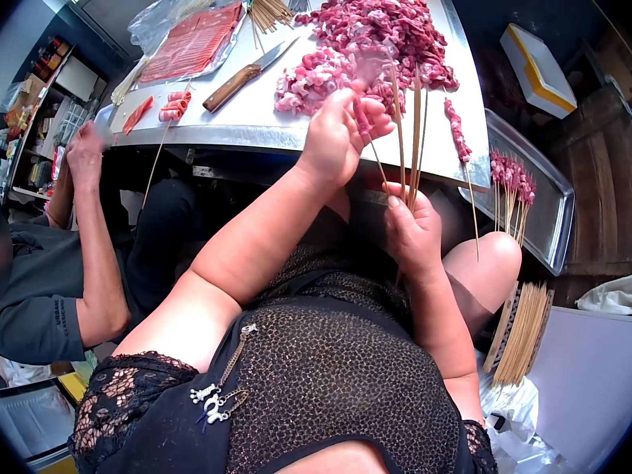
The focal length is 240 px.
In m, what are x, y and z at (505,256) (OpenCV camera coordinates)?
(0.314, 0.036, 0.310)

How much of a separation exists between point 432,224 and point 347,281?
0.176m

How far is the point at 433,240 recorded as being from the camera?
0.276 m

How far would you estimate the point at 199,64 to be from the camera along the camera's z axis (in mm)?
376

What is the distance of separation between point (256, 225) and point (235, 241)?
0.032 metres

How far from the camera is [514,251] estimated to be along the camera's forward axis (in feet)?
1.015

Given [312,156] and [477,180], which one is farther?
[477,180]

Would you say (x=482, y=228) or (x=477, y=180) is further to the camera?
(x=482, y=228)

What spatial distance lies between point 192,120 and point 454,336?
555 mm

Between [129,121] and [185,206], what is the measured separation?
0.276 m

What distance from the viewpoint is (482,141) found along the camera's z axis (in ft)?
1.016

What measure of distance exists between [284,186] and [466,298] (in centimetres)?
33.1

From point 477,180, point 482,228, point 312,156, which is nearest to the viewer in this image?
point 312,156

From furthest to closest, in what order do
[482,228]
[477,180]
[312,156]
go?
[482,228], [477,180], [312,156]

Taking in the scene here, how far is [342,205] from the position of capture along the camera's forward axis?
0.538 m

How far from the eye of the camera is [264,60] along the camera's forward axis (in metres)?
0.357

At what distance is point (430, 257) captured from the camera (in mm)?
275

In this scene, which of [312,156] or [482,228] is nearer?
[312,156]

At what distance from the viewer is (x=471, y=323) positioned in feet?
1.052

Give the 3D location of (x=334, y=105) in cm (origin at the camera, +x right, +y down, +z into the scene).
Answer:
(2.0, -13.8, 23.0)

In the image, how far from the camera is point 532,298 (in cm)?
50.6

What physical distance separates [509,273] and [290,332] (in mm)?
362

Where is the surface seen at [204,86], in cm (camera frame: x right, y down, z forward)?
(-22.1, -29.5, 37.6)
